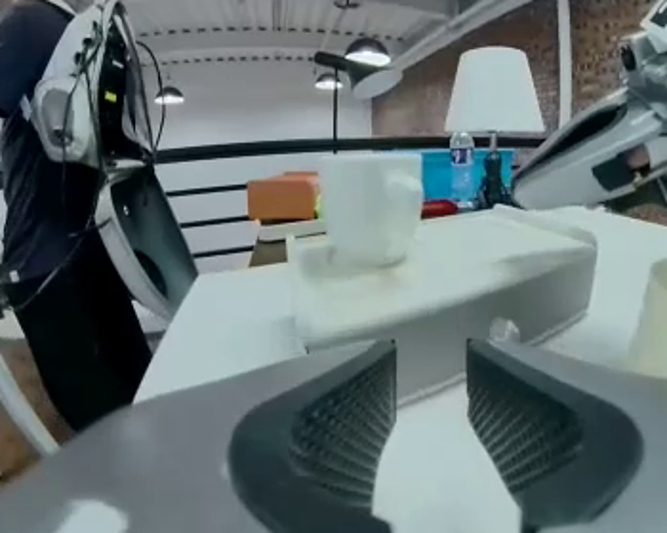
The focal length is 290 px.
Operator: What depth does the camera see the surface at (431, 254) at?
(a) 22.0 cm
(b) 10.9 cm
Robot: (a)
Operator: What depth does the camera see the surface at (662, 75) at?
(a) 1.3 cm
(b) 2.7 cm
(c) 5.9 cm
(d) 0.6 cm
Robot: (c)
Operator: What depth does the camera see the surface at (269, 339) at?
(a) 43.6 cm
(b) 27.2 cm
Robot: (b)
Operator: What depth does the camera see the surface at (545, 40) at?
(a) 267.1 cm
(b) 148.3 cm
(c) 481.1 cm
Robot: (b)
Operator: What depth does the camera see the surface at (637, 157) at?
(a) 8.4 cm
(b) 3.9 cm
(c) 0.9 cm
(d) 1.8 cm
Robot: (a)
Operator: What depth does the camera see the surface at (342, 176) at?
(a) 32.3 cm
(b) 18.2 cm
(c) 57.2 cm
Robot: (b)
